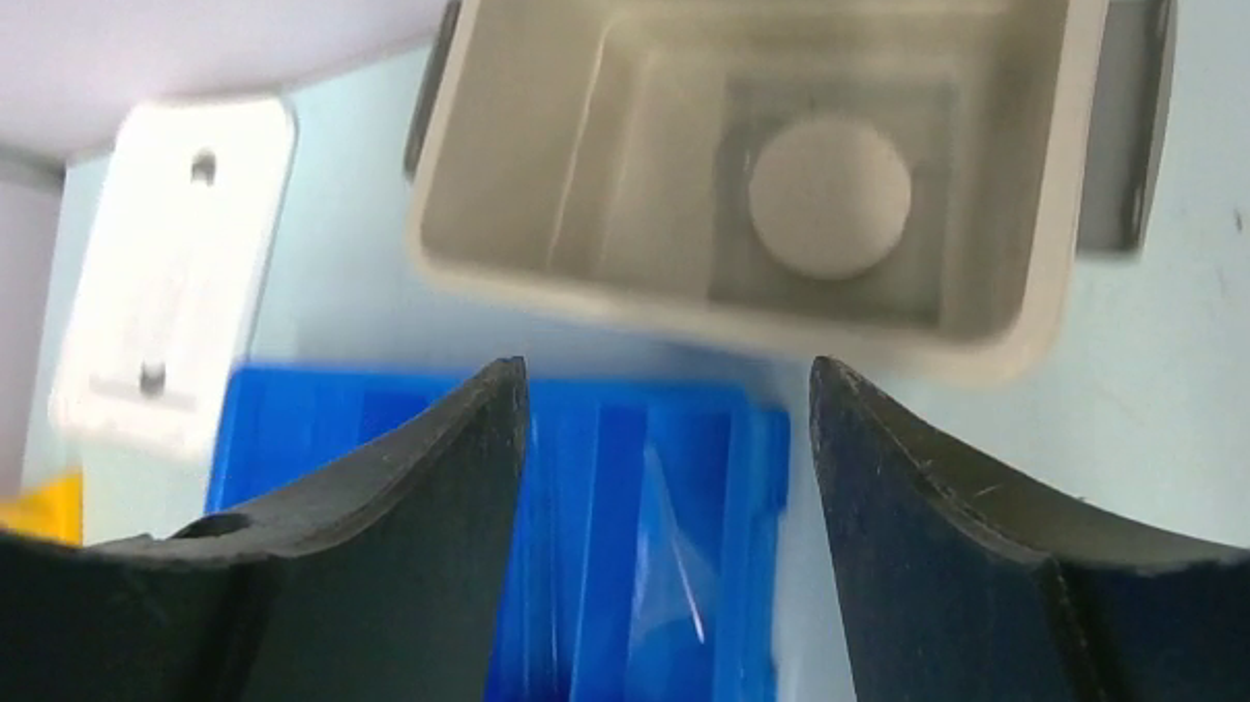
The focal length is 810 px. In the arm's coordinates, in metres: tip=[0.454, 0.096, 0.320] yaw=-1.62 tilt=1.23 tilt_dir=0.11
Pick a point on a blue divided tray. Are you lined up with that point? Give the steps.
Blue divided tray: pixel (632, 661)
Spot straight below the gripper: (920, 478)
Error right in the picture ≈ -0.161 m
Error up in the picture ≈ -0.092 m
Picture right, in the arm's axes = (cos(yaw), sin(yaw)) = (cos(-1.62), sin(-1.62)) = (-0.049, -0.999)
Picture up, in the arm's axes = (-sin(yaw), cos(yaw)) = (0.999, -0.049)
Move = error right × picture right + error up × picture up = -0.161 × (-0.049, -0.999) + (-0.092) × (0.999, -0.049) = (-0.084, 0.165) m
Goal = tip + move = (0.454, 0.096) + (-0.084, 0.165) = (0.370, 0.261) m
Length of the move = √((-0.084)² + 0.165²) = 0.185 m
Lined up (within 0.02 m)? 0.185 ≥ 0.02, so no
